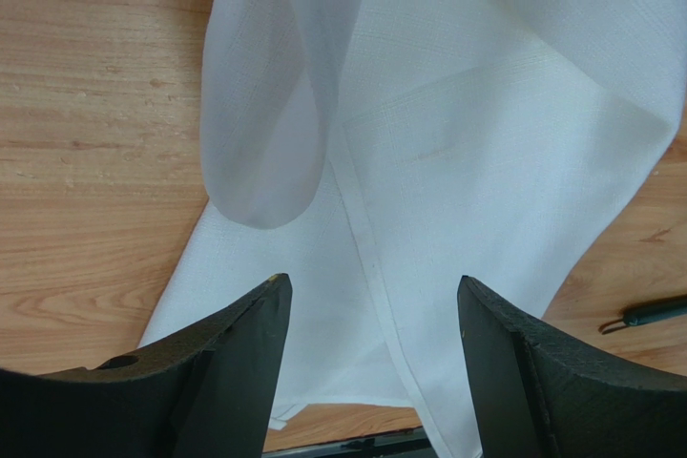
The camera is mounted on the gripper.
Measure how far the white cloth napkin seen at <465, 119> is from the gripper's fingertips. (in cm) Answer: 9.1 cm.
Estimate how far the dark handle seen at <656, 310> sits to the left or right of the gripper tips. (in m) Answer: 0.226 m right.
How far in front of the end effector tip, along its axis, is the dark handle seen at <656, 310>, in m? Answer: 0.083 m.
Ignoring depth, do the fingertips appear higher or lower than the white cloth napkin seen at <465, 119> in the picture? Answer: Lower.
